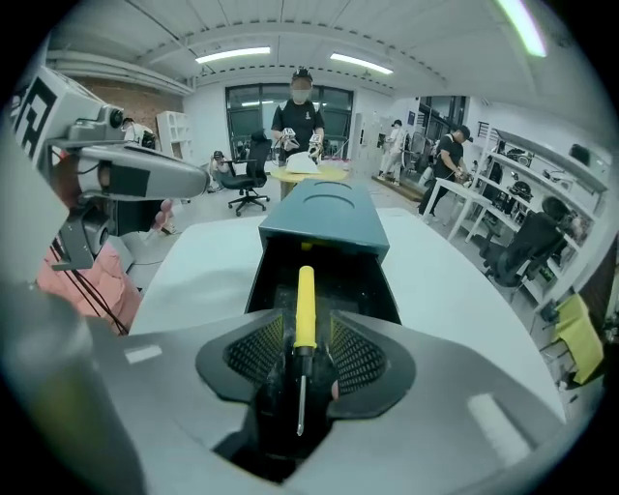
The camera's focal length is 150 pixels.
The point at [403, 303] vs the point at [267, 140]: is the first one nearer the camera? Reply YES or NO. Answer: YES.
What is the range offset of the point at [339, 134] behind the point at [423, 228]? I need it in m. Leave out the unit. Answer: 3.52
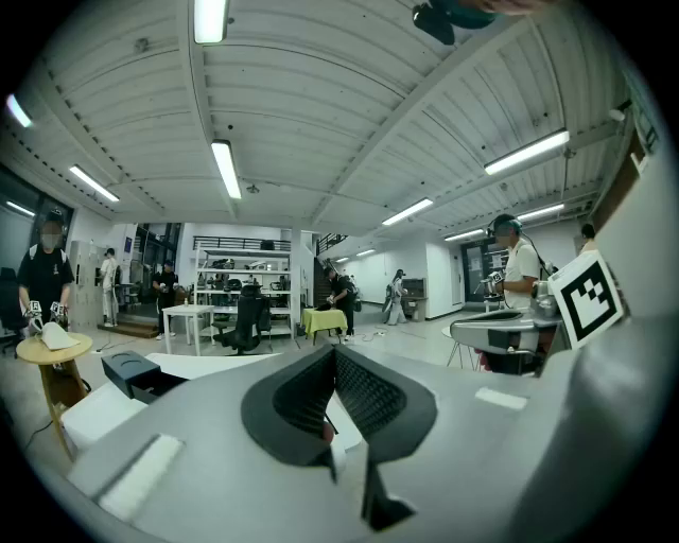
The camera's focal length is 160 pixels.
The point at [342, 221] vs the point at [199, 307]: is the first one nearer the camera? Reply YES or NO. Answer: NO.
